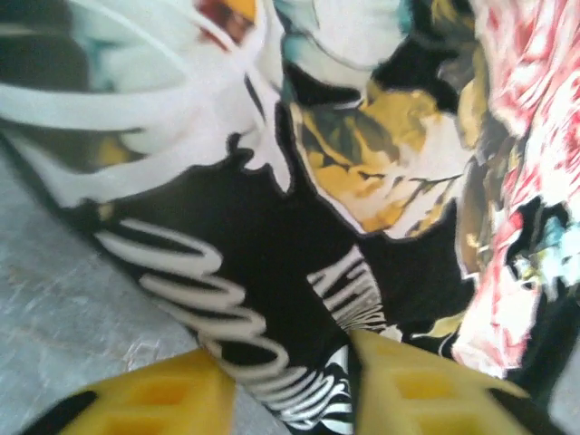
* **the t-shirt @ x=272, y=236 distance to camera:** 0.059 metres
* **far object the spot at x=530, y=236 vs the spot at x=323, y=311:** the spot at x=530, y=236
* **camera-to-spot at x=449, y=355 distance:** 0.101 metres
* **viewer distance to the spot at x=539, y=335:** 0.133 metres
